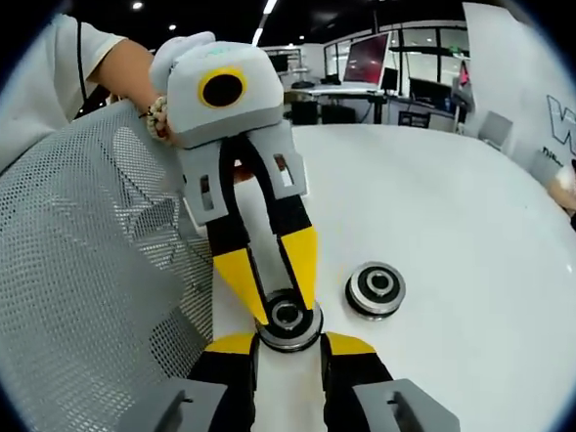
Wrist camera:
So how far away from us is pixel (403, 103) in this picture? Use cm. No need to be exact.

Close to 162 centimetres.

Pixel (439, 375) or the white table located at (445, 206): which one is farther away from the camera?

The white table located at (445, 206) sits farther back.

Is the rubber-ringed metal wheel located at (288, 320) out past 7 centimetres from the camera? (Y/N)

Y

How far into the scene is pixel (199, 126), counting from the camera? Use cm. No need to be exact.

Pixel (199, 126) sits about 12 centimetres away.

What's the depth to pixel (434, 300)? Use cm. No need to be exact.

It's 13 centimetres away.

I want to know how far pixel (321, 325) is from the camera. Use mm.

Close to 116 millimetres.

